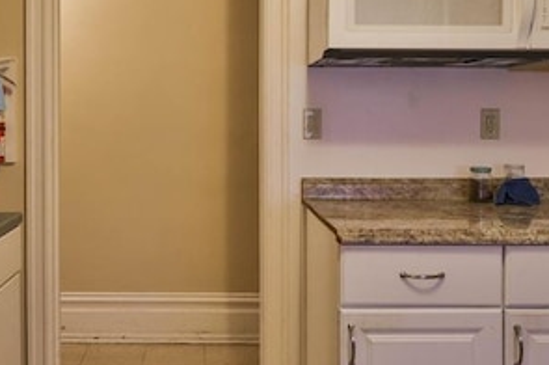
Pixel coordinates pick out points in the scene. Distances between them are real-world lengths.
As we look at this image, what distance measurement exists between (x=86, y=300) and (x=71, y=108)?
1066mm

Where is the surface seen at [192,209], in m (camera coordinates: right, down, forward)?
(-0.46, 0.14, 3.43)

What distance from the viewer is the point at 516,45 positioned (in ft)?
6.74

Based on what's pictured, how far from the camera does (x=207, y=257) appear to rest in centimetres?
347

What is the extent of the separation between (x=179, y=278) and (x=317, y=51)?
174 centimetres

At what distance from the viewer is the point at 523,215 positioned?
2153 mm

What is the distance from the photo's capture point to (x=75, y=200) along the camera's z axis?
3359 mm

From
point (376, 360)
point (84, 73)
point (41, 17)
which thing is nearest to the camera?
point (376, 360)

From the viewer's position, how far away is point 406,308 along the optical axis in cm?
185

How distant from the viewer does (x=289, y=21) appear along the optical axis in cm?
238

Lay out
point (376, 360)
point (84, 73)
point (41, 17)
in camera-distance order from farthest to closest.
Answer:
point (84, 73)
point (41, 17)
point (376, 360)

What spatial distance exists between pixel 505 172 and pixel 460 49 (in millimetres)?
678

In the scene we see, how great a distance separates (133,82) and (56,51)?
3.27 ft

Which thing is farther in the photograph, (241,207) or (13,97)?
(241,207)

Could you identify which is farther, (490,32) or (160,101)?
(160,101)

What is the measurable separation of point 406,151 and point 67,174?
1859 millimetres

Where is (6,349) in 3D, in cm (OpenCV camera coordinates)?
(-84, 52, 190)

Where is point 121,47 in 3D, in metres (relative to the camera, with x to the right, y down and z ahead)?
(-0.84, -0.74, 3.28)

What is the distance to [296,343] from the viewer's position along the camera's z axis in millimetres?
2554

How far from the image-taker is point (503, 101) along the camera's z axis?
2523mm

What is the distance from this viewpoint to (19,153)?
2335 millimetres

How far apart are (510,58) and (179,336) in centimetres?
224
